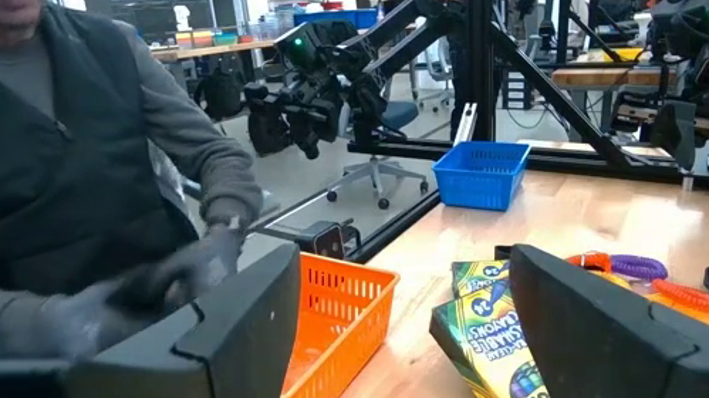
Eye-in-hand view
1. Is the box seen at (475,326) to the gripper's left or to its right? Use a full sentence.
With respect to the fingers, the box seen at (475,326) is located on the right.
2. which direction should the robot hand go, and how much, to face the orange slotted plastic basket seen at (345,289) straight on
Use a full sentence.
Relative to where the gripper currently aims, the orange slotted plastic basket lies 30 millimeters left and 167 millimeters down.
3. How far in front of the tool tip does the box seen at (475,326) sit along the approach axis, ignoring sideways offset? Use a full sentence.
The axial distance from the jaws to the box seen at (475,326) is 171 millimeters.
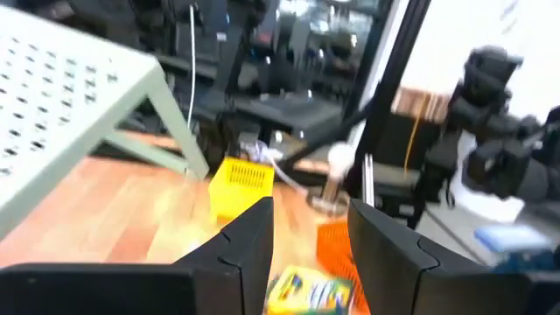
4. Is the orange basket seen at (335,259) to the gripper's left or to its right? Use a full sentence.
With respect to the fingers, the orange basket seen at (335,259) is located on the right.
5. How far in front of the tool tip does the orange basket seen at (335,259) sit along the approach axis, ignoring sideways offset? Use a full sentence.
The axial distance from the jaws to the orange basket seen at (335,259) is 259 millimeters.
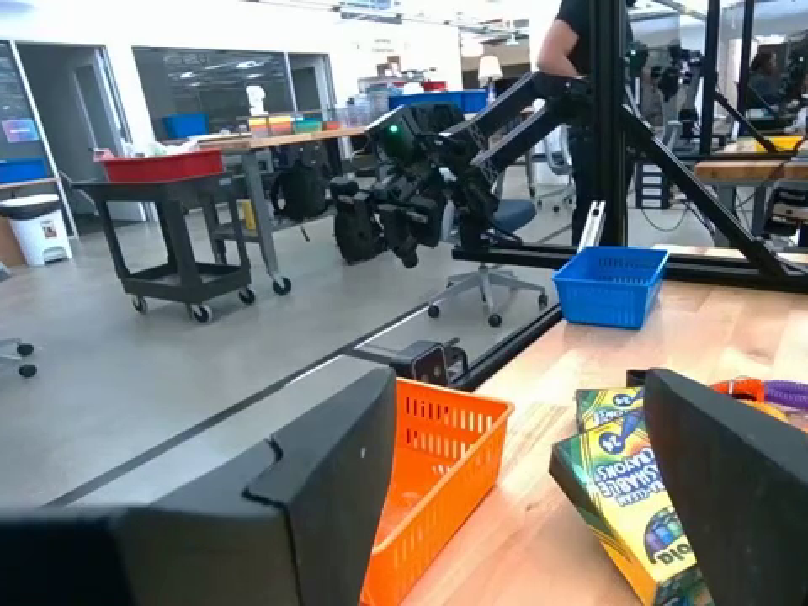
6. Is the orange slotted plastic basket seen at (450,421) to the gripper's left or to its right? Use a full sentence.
With respect to the fingers, the orange slotted plastic basket is located on the left.
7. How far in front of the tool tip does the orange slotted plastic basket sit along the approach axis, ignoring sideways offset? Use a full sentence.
The axial distance from the jaws to the orange slotted plastic basket is 245 millimeters.
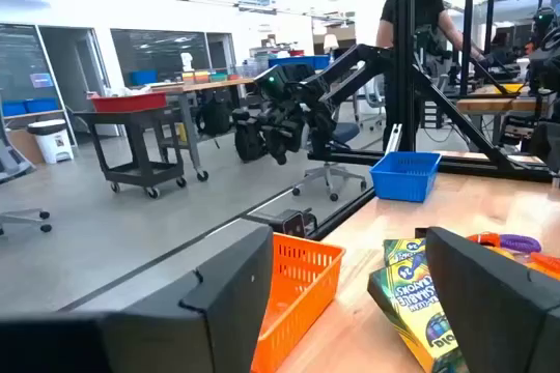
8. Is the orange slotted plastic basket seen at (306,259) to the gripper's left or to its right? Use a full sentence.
With respect to the fingers, the orange slotted plastic basket is located on the left.
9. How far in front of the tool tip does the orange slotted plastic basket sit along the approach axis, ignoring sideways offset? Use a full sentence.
The axial distance from the jaws to the orange slotted plastic basket is 245 millimeters.
